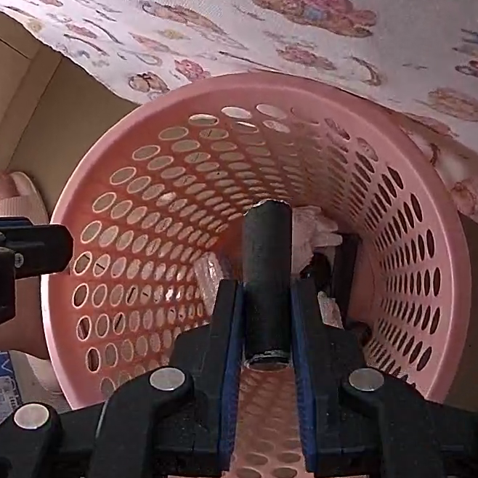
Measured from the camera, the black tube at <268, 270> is 0.12 metres away.
